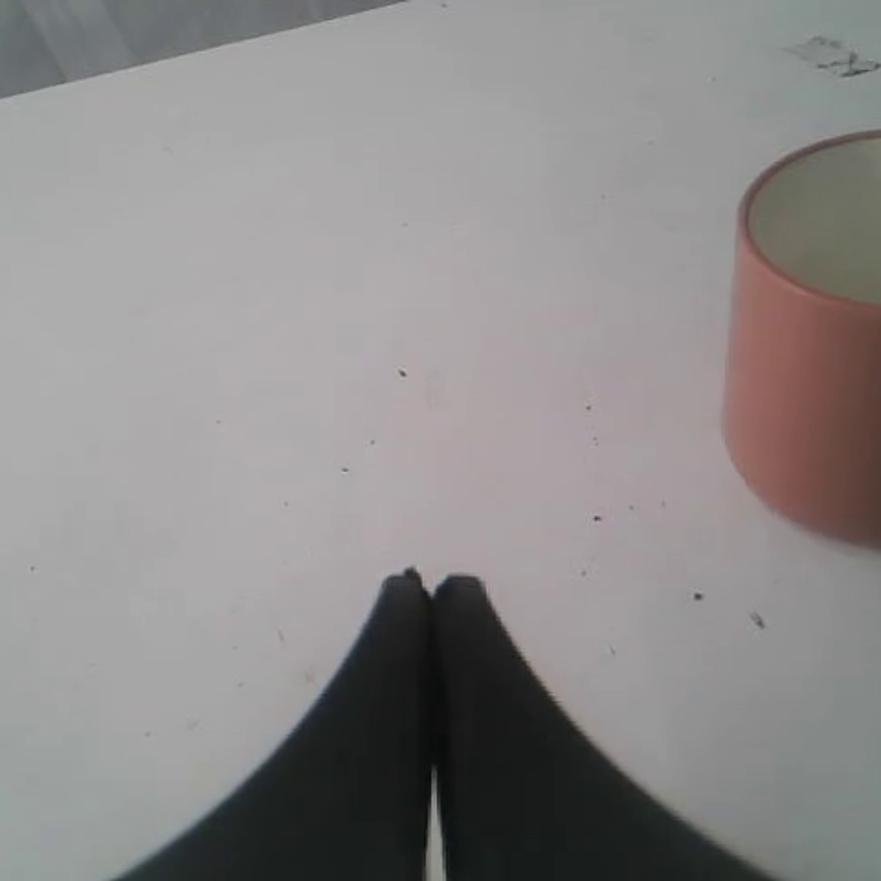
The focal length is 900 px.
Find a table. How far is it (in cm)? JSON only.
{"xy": [200, 366], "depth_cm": 38.2}
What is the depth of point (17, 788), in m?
0.25
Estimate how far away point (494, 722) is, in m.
0.08
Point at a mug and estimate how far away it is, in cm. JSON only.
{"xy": [874, 349], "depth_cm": 20.5}
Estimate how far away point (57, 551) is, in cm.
31.6
